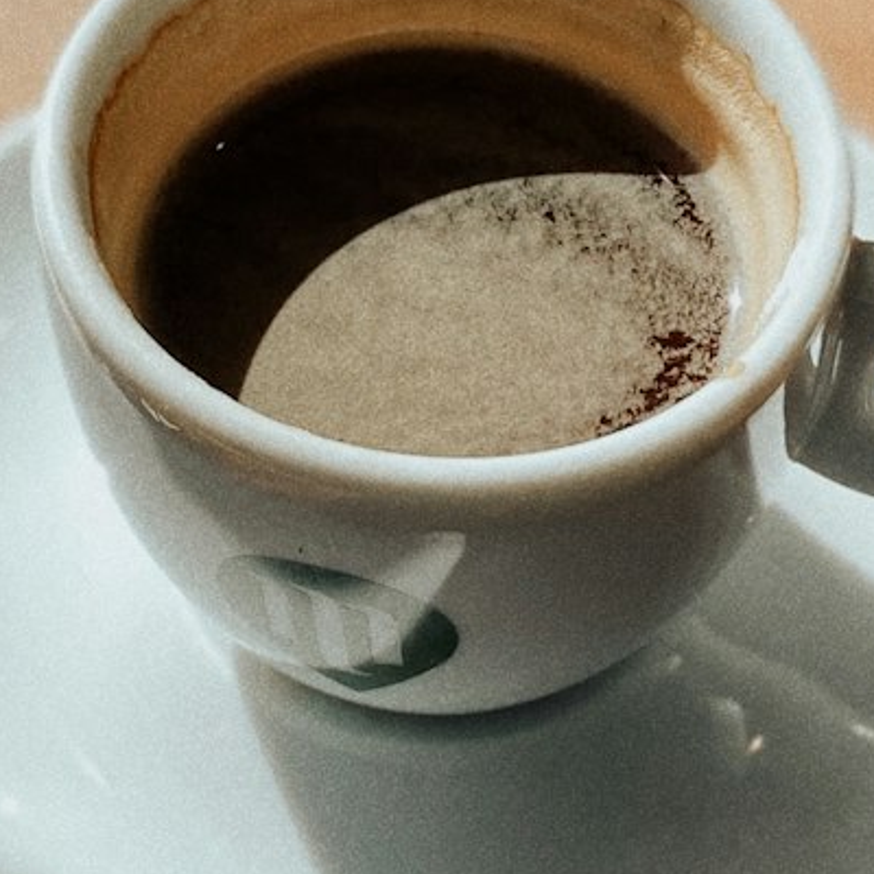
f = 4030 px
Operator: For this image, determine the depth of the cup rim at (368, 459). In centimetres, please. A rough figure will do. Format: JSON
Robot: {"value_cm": 31}
